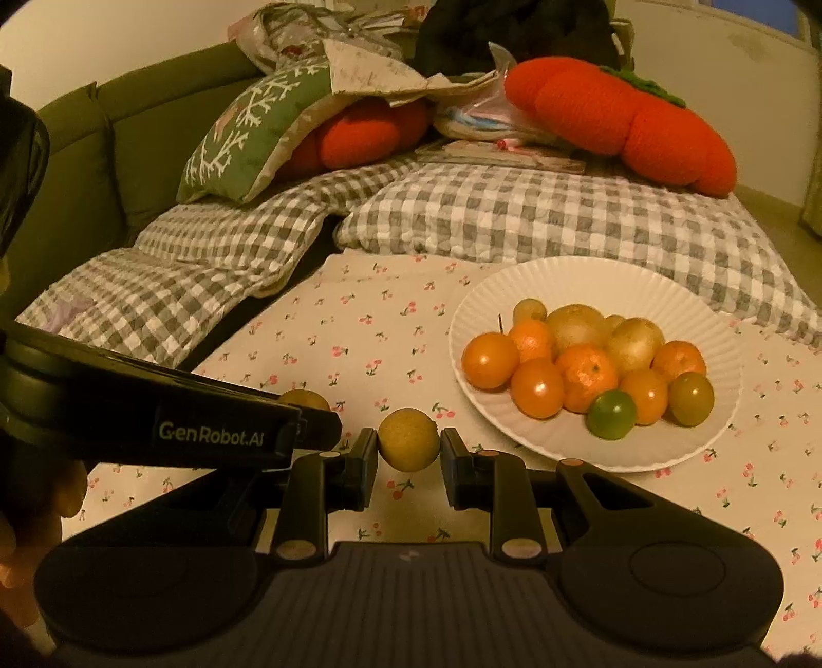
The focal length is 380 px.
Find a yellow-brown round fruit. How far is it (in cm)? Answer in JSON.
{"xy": [410, 440], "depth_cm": 13.4}
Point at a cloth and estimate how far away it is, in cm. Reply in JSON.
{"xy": [360, 334], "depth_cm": 33.8}
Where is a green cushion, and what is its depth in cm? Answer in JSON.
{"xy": [242, 134], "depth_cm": 44.2}
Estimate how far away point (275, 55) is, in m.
0.657
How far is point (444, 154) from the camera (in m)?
0.487
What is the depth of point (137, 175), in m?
0.609
